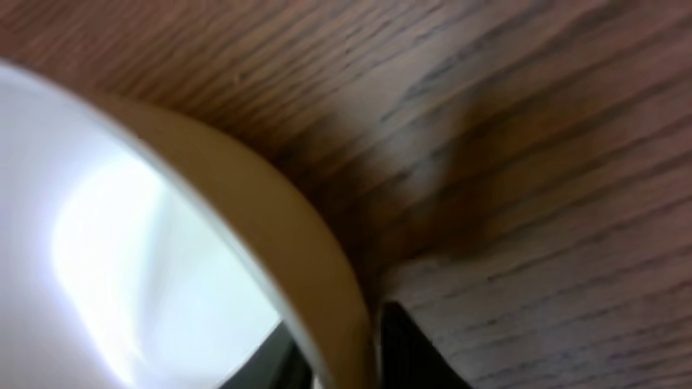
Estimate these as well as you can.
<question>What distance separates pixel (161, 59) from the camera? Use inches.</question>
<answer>5 in</answer>
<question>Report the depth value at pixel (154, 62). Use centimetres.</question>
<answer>12 cm</answer>
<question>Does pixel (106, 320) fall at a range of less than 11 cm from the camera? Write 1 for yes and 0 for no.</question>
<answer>0</answer>
